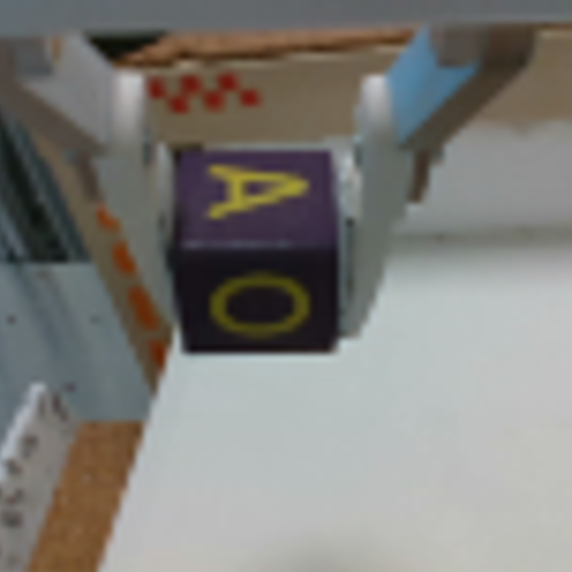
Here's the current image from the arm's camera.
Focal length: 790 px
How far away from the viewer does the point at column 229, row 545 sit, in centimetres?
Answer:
Around 28.5 cm.
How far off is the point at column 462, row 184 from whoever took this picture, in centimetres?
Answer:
Around 37.1 cm.
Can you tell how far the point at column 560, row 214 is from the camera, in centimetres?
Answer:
Around 37.4 cm.
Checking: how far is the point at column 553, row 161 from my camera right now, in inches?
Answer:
Around 14.1 in.
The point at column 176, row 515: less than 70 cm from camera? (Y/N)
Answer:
Y.
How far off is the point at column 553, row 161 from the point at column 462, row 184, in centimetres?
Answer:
Around 4.0 cm.
